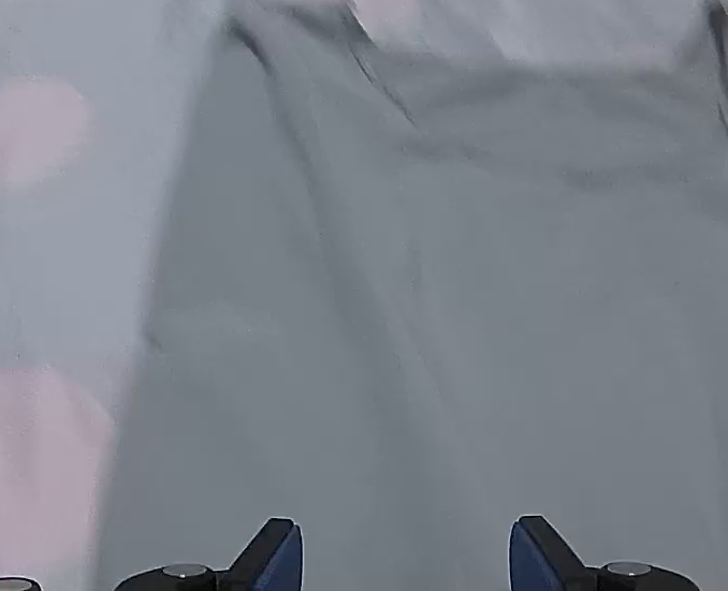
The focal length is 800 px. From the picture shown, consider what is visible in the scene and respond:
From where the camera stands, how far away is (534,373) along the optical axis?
264 millimetres

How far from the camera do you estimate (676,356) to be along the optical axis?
27.6 cm

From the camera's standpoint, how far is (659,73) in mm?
389

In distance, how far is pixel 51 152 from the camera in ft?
1.002

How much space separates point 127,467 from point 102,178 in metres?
0.124

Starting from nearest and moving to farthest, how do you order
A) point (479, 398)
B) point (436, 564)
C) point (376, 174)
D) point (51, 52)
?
1. point (436, 564)
2. point (479, 398)
3. point (376, 174)
4. point (51, 52)

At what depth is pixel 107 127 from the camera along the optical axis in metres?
0.317

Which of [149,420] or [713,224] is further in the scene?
[713,224]

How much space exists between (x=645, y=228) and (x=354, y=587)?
0.623ft

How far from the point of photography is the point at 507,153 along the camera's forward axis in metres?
0.330

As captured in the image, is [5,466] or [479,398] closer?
[5,466]

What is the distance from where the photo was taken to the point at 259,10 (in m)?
0.376

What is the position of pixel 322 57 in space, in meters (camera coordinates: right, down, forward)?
(-0.019, -0.108, 0.351)

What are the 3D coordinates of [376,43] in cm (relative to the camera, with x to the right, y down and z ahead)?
(0.5, -12.3, 37.4)

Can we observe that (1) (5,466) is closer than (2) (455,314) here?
Yes

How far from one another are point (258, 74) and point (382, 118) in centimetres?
6.1

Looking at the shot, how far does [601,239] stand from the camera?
305mm

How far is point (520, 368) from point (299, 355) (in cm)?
7.5

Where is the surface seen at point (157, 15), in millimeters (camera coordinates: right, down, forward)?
(-103, -139, 370)

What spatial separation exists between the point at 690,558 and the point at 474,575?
0.074 metres

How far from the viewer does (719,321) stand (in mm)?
288

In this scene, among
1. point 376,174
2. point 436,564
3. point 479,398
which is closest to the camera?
point 436,564

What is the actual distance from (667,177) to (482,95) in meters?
0.091
